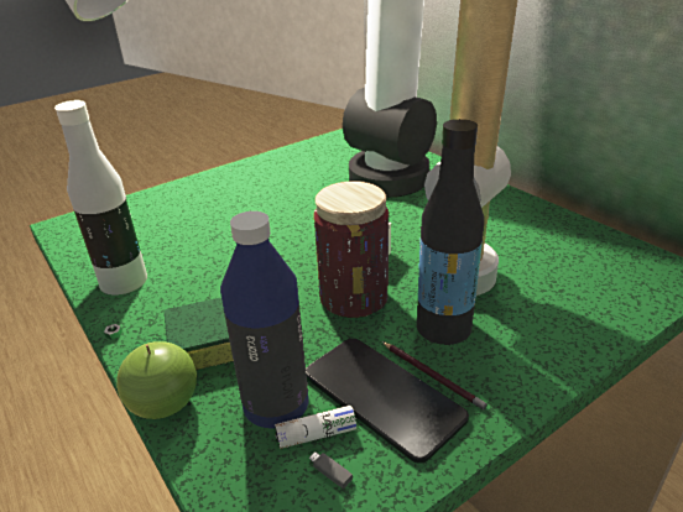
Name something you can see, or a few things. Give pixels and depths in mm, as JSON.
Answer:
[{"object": "bottle", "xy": [264, 325], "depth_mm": 449}, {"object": "plug", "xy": [332, 469], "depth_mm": 469}, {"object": "pen", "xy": [437, 376], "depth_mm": 555}, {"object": "battery", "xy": [314, 427], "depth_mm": 492}]

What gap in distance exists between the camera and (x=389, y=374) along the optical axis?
0.557 metres

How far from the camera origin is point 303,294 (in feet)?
2.242

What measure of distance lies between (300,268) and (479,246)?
26.2 cm

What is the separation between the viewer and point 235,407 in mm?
538

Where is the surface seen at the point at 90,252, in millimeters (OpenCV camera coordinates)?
(-300, -4, 669)

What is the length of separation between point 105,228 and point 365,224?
306 millimetres

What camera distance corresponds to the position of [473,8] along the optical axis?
1.680ft

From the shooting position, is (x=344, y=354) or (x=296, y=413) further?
(x=344, y=354)

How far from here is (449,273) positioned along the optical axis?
55.1cm

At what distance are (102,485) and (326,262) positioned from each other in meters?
1.208

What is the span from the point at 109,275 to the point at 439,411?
16.67 inches

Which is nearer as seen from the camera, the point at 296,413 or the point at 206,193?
the point at 296,413

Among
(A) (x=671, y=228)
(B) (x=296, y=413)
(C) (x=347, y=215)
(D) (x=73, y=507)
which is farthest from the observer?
(D) (x=73, y=507)

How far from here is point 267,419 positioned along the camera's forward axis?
0.510 meters

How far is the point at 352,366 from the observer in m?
0.567

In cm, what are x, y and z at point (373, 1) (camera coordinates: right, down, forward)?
(4.3, -35.1, 78.1)

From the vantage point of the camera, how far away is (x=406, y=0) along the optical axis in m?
0.763
